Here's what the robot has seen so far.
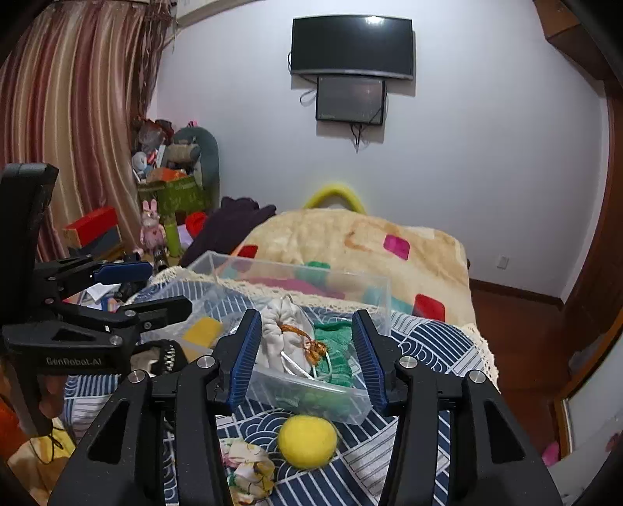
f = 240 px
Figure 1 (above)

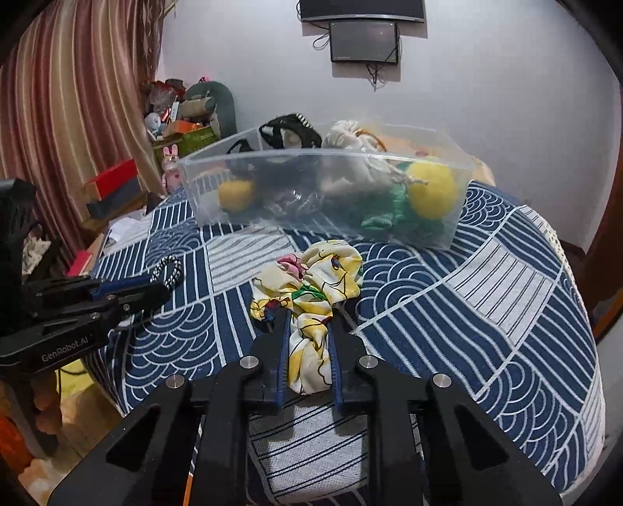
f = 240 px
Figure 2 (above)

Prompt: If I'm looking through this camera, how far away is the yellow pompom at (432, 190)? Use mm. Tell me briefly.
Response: Estimated at 142 millimetres.

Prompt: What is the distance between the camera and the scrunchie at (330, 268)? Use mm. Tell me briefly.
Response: It's 124 millimetres away.

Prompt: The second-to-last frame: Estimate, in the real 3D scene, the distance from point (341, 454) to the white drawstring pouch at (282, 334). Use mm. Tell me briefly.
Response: I get 125 millimetres.

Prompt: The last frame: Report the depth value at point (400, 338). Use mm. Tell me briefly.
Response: The camera is 116 millimetres from point (400, 338).

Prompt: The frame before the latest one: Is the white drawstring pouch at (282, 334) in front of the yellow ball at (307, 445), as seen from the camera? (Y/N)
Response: N

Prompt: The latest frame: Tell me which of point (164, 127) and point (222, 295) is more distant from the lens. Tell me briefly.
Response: The farther one is point (164, 127).

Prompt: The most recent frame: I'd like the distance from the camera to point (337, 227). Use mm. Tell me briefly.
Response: The camera is 191 millimetres from point (337, 227).

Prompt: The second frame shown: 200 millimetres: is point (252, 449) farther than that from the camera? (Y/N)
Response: N

